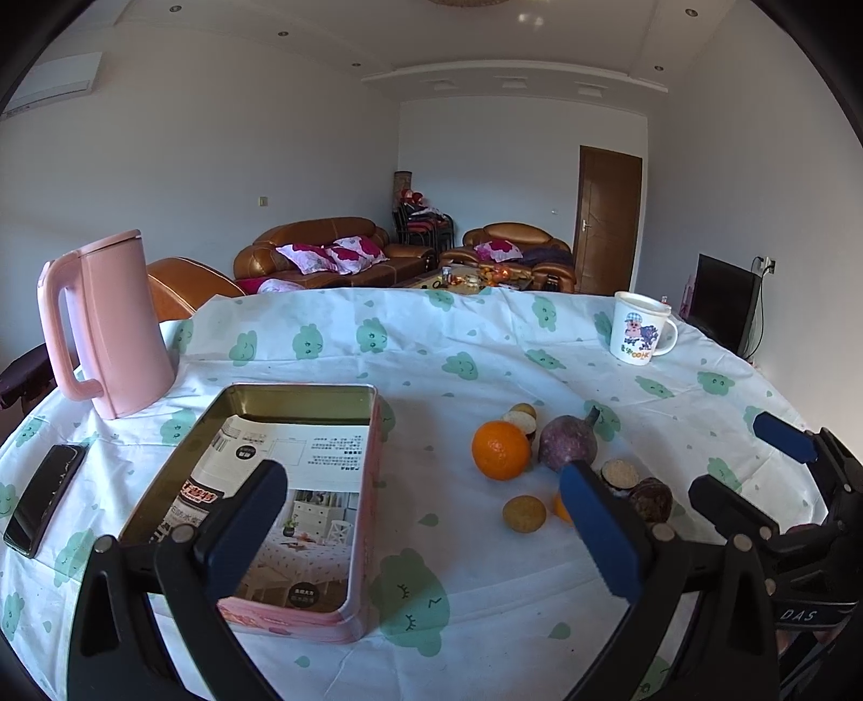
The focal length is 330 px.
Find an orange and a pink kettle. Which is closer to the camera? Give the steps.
Orange: at (499, 448), depth ≈ 22.8 cm
Pink kettle: at (139, 368), depth ≈ 29.3 cm
Depths: 22.8 < 29.3
Closer: orange
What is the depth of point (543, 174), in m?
3.576
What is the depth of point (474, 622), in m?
0.141
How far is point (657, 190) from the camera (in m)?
2.779
